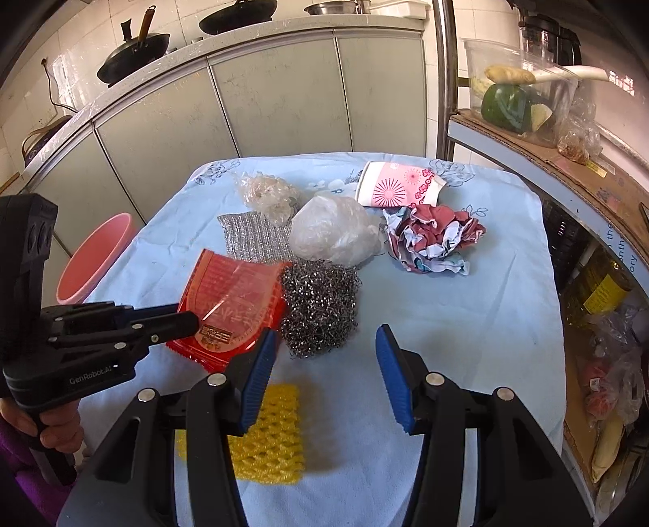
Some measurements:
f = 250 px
Depth of the surface at (168, 339) from the viewer? Reply in plain English.
Answer:
Approximately 13.3 centimetres.
At what distance from the camera does the surface at (175, 224) appear? Reply in plain English.
Answer:
That's 30.3 centimetres.
Could you estimate how far the surface at (432, 161) is from the camera? Reply in plain English.
Answer:
That's 27.5 centimetres.
Tell me the distance between the camera and the surface at (252, 211). Reply in plain English.
Answer:
It's 26.3 centimetres away.
how much farther is the surface at (268, 243) compared to the surface at (341, 263)
Reply in plain English.
Answer:
Looks like 4.4 centimetres.
distance from camera to the surface at (445, 211)? Reply in plain English.
Answer:
That's 17.0 centimetres.
How far is it from the surface at (168, 339) over to the surface at (175, 224)? Reply in plain English.
Answer:
Straight line: 23.0 centimetres.
